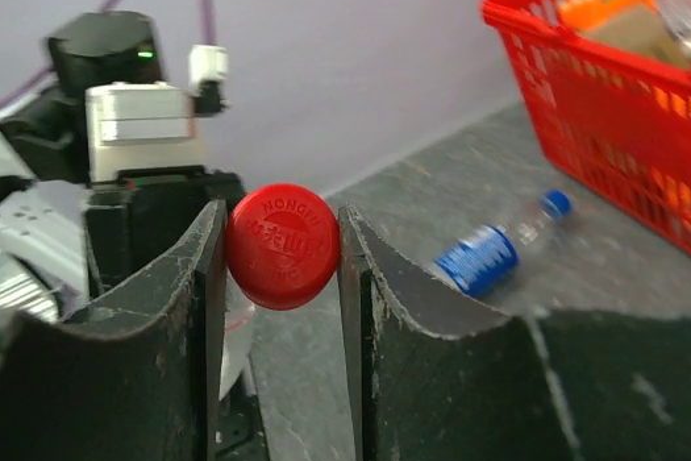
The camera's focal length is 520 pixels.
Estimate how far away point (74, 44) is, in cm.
30.2
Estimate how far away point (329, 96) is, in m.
0.833
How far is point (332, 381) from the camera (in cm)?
55.1
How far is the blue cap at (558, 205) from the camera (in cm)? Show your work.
Real span ≈ 3.4 cm
Edges: (546, 193), (568, 215)
Span in pixels = sqrt((568 - 546)^2 + (215 - 193)^2) = 31 px
Distance from the camera = focal length * real span / span in pixels = 520 * 3.4 / 31 = 57.0 cm
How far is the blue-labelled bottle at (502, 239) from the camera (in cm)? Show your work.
Real span ≈ 4.8 cm
Edges: (493, 225), (519, 264)
Span in pixels = sqrt((519 - 493)^2 + (264 - 225)^2) = 47 px
Distance from the camera = focal length * real span / span in pixels = 520 * 4.8 / 47 = 53.1 cm
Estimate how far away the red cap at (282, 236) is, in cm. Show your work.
Real span ≈ 3.2 cm
Edges: (282, 183), (282, 308)
Span in pixels = 308 - 183 = 125 px
Distance from the camera = focal length * real span / span in pixels = 520 * 3.2 / 125 = 13.3 cm
